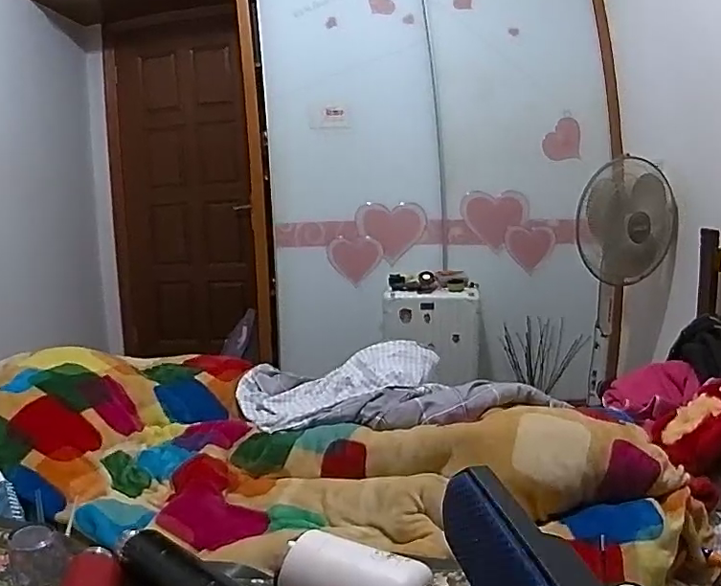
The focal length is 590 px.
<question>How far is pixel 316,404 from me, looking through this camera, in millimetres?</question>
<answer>1251 mm</answer>
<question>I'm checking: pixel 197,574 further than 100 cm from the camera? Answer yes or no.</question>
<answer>No</answer>
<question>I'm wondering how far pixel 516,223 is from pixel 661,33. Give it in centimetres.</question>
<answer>98.2 cm</answer>
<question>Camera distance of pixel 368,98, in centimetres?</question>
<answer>232.1 cm</answer>
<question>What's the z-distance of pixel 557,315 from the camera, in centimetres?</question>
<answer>240.8 cm</answer>
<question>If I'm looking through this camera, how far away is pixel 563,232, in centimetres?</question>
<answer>237.2 cm</answer>
